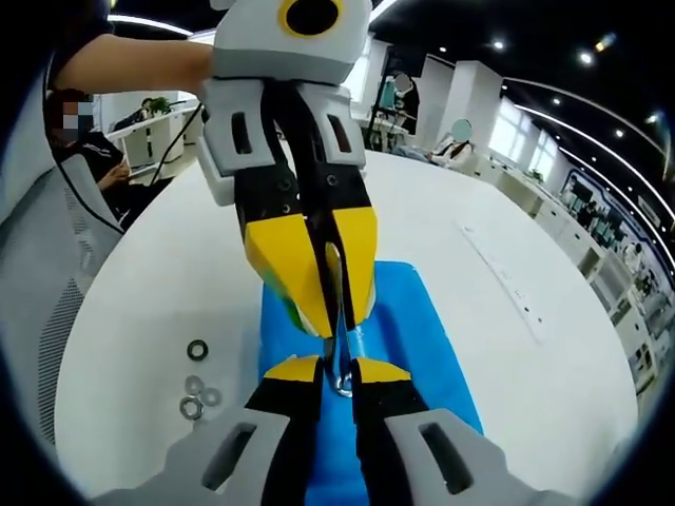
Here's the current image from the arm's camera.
If you stretched a string from the point at (401, 284) straight to the point at (447, 353), how long would it be? Use cm. Digits only.

7.6

Next: depth of the point at (426, 86) minus depth of the point at (377, 286). Use cm. Digits only.

300.0

Seen from the camera, which is farther off, the point at (447, 353) or the point at (401, 284)?

point at (401, 284)

Tell me how far it is between the point at (243, 279) and the point at (390, 296). Use cm. Digits only.

14.4

Estimate depth: the point at (390, 296). Use cm. Digits only.

20.0

I want to know how far the point at (377, 286) is from the point at (426, 86). Use cm. Digits only.

485.4

Which is farther out, the point at (243, 279) or the point at (355, 377)?

point at (243, 279)

